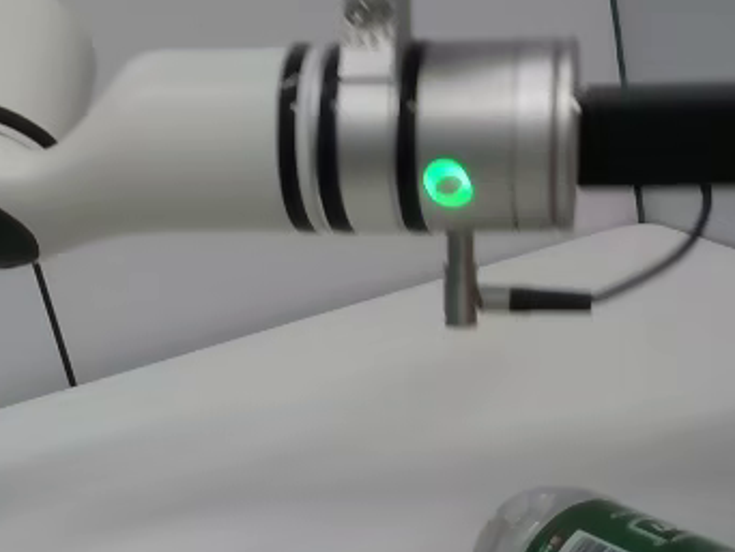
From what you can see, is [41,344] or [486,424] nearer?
[486,424]

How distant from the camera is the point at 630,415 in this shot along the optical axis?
61.5 cm

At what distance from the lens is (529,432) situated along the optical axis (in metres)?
0.618

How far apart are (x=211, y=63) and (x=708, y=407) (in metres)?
0.317

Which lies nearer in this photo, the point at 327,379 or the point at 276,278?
the point at 327,379

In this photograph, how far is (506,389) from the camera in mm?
673

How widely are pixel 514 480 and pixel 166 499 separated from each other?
17.2 cm

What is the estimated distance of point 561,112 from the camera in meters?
0.373

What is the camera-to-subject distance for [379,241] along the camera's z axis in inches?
34.50

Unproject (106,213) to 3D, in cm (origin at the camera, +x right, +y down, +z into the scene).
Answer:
(-8.2, -2.0, 41.0)

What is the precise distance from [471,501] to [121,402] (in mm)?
282

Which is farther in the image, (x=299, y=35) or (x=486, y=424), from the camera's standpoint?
(x=299, y=35)

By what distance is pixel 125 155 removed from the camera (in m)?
0.398

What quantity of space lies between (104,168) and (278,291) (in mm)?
467

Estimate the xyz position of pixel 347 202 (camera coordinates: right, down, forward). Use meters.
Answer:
(-0.006, -0.022, 0.390)

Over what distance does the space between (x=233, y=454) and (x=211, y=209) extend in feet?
0.932

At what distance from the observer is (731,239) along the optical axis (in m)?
0.826

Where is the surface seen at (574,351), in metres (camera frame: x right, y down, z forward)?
(0.113, 0.041, 0.709)

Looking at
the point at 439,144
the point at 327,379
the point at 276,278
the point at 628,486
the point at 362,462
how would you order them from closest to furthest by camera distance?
the point at 439,144 → the point at 628,486 → the point at 362,462 → the point at 327,379 → the point at 276,278

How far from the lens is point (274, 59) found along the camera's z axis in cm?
39.7

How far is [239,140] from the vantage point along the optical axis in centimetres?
38.8

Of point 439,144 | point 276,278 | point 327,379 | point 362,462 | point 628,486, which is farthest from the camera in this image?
point 276,278

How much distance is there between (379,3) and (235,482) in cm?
30.8
